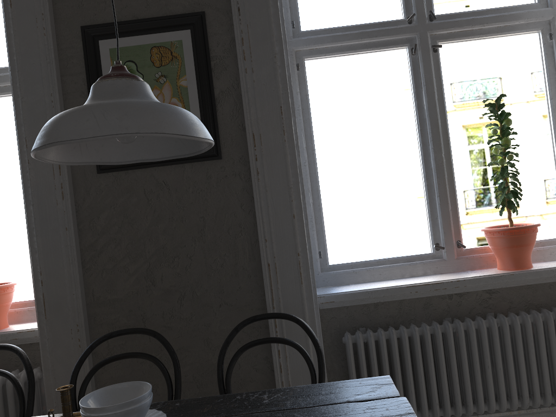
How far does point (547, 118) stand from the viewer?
5.94m

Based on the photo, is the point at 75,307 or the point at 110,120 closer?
the point at 110,120

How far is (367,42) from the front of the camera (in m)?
2.39

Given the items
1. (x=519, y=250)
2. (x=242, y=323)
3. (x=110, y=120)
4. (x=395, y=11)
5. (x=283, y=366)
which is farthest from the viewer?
(x=395, y=11)

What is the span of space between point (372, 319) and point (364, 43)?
52.9 inches

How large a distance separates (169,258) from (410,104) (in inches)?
183

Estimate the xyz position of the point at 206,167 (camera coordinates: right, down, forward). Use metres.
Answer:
(-0.39, -0.17, 2.00)

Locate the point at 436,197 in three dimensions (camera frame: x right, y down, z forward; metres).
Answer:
(0.68, -0.05, 2.37)

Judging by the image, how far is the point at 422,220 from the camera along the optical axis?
594cm

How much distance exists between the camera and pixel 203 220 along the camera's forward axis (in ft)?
6.55

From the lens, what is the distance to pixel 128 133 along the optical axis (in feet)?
2.92

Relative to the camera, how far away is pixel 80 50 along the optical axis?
2007mm

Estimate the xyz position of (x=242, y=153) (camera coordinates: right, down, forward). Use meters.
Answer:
(-0.23, -0.23, 2.00)

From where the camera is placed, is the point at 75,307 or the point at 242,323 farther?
the point at 75,307

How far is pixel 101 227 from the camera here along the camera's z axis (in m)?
2.00

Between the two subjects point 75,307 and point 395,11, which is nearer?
point 75,307

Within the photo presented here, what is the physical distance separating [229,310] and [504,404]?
4.13 feet

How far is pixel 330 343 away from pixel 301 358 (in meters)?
0.28

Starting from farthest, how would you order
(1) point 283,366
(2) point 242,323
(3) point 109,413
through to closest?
(1) point 283,366
(2) point 242,323
(3) point 109,413

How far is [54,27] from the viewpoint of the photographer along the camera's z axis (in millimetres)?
2006

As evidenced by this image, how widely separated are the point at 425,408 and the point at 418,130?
50.9 inches

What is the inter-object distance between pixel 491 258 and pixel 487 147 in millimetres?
3981

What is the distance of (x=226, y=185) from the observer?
78.6 inches
